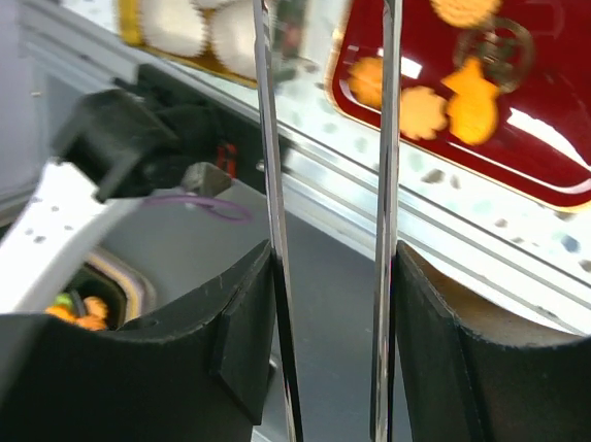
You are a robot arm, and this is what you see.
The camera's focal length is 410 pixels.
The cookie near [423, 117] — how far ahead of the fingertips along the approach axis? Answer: 7 inches
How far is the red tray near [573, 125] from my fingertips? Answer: 10 inches
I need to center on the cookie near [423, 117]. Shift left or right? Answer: Right
